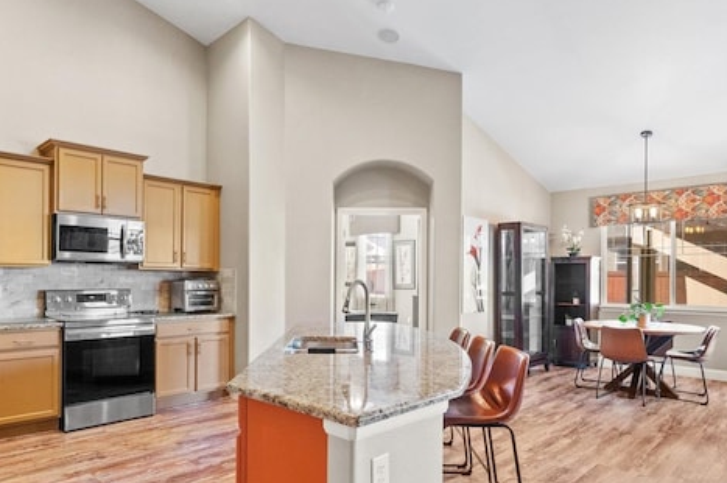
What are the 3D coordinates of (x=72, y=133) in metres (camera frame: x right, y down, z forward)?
(-2.66, -0.98, 4.46)

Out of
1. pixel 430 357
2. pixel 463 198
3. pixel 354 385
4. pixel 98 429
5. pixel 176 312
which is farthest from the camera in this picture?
pixel 463 198

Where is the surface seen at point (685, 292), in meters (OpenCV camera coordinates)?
(4.33, 0.70, 6.73)

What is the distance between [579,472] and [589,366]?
441 centimetres

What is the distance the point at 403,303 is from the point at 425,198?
1359 millimetres

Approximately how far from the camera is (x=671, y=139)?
599cm

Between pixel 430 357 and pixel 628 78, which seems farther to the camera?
pixel 628 78

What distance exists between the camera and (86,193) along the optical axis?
164 inches

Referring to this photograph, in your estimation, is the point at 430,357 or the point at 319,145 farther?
the point at 319,145

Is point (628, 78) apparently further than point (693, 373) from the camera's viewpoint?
No

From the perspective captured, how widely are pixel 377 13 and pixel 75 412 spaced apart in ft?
14.1

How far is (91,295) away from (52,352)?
2.35 feet

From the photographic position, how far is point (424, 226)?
222 inches

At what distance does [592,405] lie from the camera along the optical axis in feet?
16.2

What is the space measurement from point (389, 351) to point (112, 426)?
2867 mm

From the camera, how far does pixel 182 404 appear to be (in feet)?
15.0

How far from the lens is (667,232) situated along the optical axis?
6.94 meters

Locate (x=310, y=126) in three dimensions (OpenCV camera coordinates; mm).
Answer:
(-574, -1215, 5333)

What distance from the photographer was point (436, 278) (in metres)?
5.35

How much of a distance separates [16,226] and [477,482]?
3.93 meters

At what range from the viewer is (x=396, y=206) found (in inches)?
224

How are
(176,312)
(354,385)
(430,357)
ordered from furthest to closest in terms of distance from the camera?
(176,312), (430,357), (354,385)

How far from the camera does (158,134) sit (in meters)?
5.05
